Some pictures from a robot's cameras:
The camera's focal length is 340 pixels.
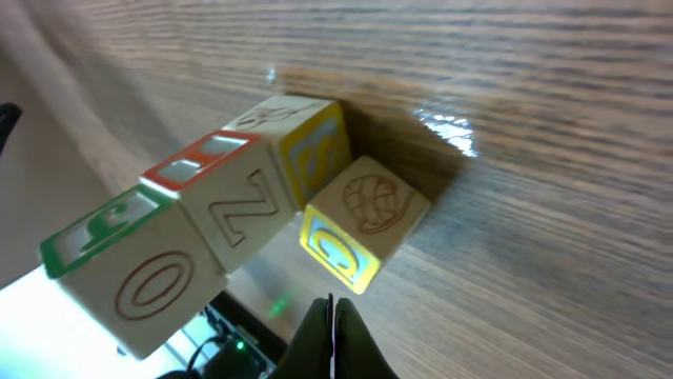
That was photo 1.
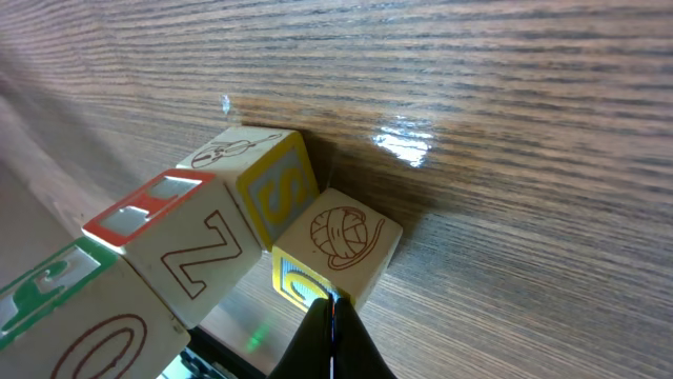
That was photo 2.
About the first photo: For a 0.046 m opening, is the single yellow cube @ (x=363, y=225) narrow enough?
yes
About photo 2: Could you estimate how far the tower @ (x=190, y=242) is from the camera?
about 0.086 m
